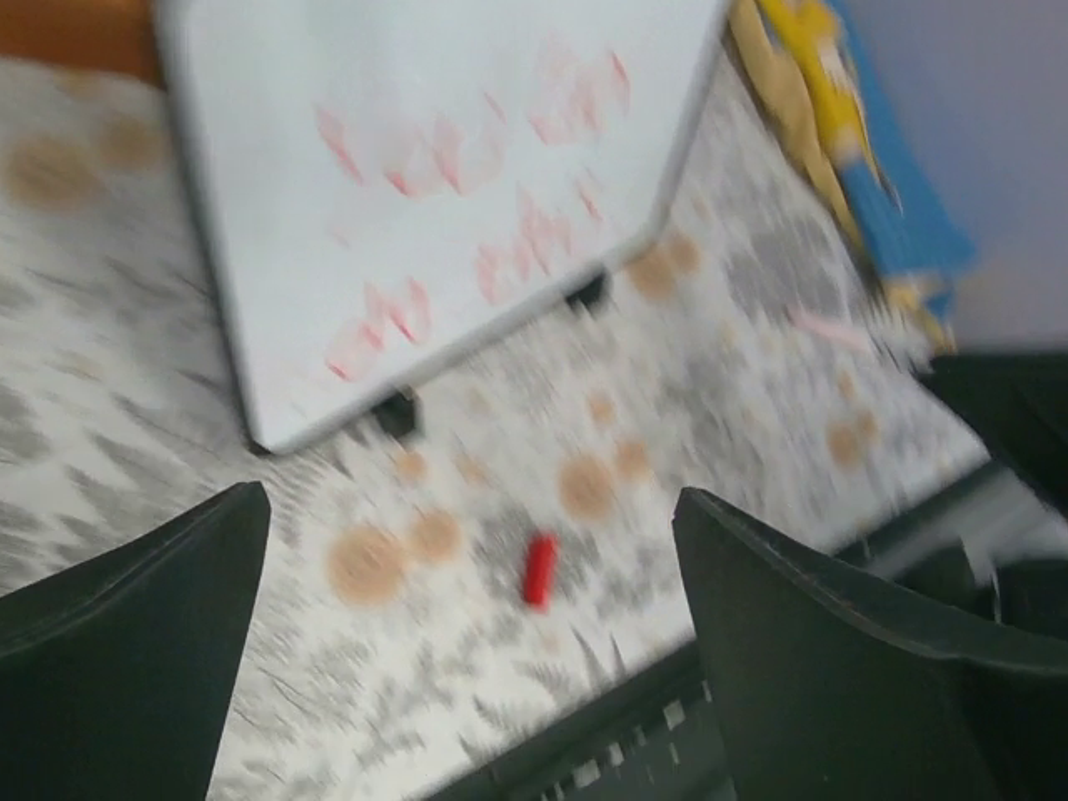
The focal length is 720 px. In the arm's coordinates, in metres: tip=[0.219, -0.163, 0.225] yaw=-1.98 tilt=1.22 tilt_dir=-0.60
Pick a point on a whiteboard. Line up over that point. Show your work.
Whiteboard: at (434, 146)
Spot straight below the gripper: (256, 570)
Gap right in the image ≈ 0.025 m
Gap up in the image ≈ 0.151 m
Image right, in the arm's axes = (cos(yaw), sin(yaw)) = (cos(-1.98), sin(-1.98)) = (-0.398, -0.917)
Image up, in the arm's axes = (-sin(yaw), cos(yaw)) = (0.917, -0.398)
Move = gap right × image right + gap up × image up = 0.025 × (-0.398, -0.917) + 0.151 × (0.917, -0.398) = (0.129, -0.083) m
New position = tip + move = (0.219, -0.163) + (0.129, -0.083) = (0.348, -0.246) m
Length of the move = √(0.129² + (-0.083)²) = 0.153 m
Lined up already (within 0.02 m)? 0.153 ≥ 0.02, so no
